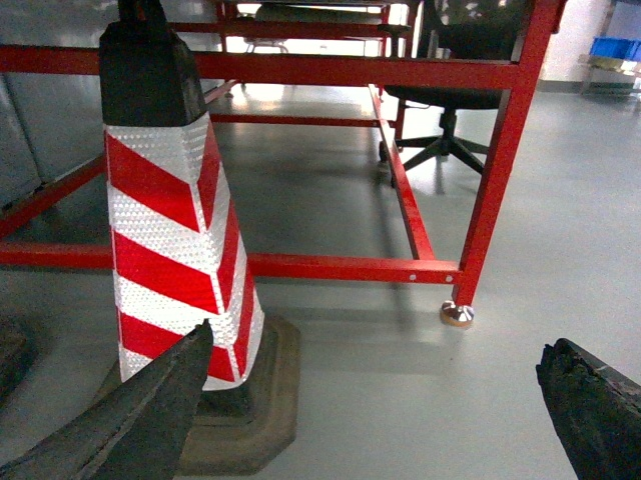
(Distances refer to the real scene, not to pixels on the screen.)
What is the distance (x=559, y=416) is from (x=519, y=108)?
2.335 ft

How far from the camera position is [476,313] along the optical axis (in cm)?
98.3

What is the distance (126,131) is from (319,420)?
1.834 ft

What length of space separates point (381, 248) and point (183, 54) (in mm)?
857

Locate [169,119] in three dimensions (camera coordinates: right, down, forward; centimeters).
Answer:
(-18.8, -15.5, 47.7)

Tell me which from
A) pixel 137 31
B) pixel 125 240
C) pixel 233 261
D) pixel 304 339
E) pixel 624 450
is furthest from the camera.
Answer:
pixel 304 339

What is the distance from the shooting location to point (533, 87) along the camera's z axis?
2.191 feet

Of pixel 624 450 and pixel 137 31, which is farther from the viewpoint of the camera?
pixel 137 31

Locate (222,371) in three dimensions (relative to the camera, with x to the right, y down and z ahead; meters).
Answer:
(-0.165, 0.193, 0.631)

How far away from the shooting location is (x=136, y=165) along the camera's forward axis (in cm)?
49.4

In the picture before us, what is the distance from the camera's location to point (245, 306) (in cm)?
69.5

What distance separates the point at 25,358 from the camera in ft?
2.552

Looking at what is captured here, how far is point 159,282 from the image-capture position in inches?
22.13

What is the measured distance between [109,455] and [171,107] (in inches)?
18.88

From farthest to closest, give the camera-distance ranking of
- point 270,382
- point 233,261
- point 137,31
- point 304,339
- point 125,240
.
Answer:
1. point 304,339
2. point 270,382
3. point 233,261
4. point 125,240
5. point 137,31

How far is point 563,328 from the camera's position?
3.093 ft

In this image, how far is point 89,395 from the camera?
741 millimetres

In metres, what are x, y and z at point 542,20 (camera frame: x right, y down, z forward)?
(0.334, -0.357, 0.622)

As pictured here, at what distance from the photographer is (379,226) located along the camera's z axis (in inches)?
53.42

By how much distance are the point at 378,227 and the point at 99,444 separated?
1.313m

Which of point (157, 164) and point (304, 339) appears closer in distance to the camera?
point (157, 164)

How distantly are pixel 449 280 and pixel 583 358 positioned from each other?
83.8 cm

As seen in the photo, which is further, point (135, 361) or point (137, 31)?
point (135, 361)
